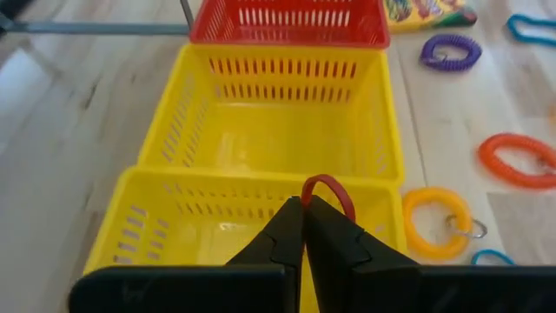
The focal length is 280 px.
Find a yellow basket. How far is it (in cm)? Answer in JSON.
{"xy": [271, 109], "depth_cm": 25.1}
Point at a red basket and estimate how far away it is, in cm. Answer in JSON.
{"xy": [344, 23], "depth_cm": 29.4}
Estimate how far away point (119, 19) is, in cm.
33.2
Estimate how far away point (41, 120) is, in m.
0.257
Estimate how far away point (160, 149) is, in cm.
17.9
